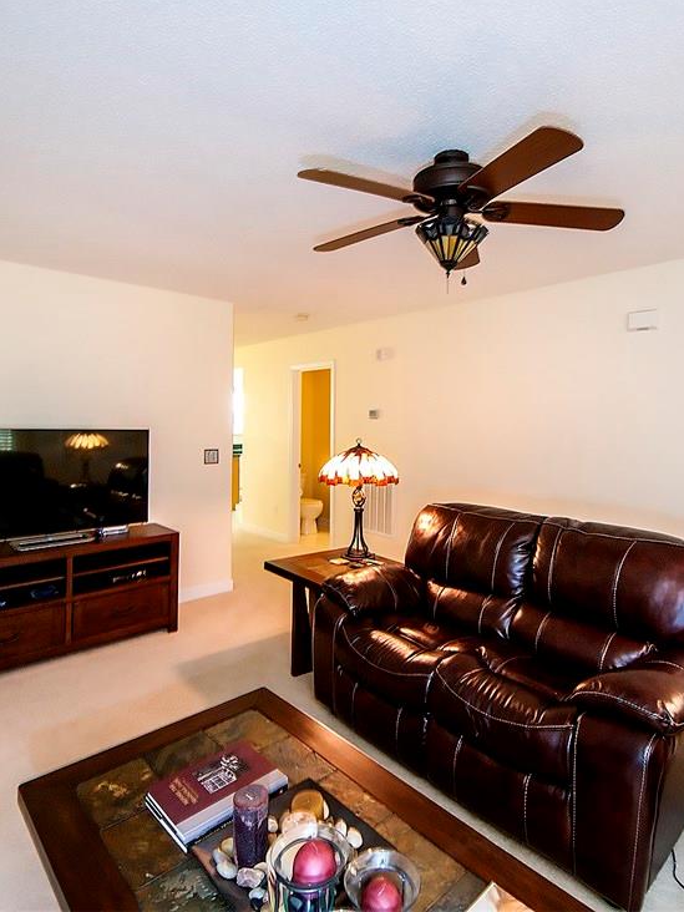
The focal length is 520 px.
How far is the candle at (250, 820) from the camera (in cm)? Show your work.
Edge pixels: (251, 783), (249, 867)
Real size ≈ 18.0 cm
Apparent size = sqrt((251 - 249)^2 + (867 - 783)^2) = 84 px
Depth = focal length * real size / apparent size = 520 * 18.0 / 84 = 111.4 cm
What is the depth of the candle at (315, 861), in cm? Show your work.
Edge pixels: (315, 837), (315, 885)
Real size ≈ 8.8 cm
Apparent size = 885 - 837 = 48 px
Depth = focal length * real size / apparent size = 520 * 8.8 / 48 = 95.3 cm
